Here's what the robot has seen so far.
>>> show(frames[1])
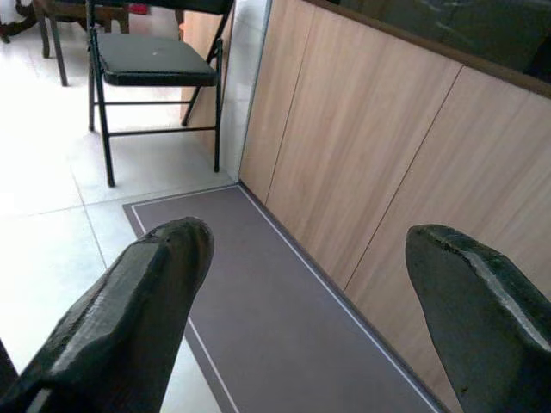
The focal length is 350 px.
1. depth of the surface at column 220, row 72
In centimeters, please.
131.9cm
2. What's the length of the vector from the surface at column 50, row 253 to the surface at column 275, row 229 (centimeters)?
72.7cm
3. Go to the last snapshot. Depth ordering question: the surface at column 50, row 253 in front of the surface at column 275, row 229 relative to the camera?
yep
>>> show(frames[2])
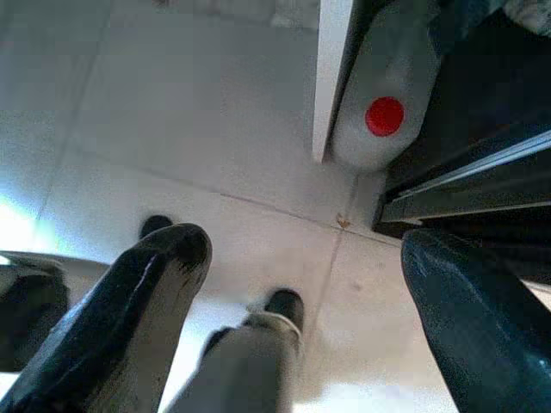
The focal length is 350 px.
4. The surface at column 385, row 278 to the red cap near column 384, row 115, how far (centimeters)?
29.4cm
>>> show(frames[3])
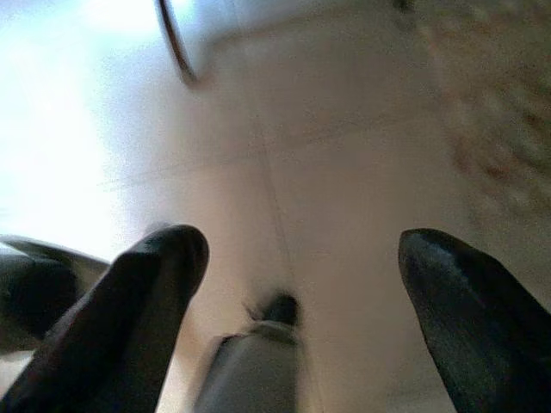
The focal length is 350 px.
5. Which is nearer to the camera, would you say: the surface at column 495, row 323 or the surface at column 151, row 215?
the surface at column 495, row 323
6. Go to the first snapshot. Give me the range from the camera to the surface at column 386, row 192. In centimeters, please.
89.8cm
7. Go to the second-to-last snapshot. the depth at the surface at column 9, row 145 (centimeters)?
71.6cm
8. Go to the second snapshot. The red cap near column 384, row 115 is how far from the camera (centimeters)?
47.4cm
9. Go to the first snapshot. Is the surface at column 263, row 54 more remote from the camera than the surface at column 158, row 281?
yep
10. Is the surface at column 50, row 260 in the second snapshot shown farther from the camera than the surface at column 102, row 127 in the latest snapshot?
nope
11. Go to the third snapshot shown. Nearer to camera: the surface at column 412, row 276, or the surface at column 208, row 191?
the surface at column 412, row 276
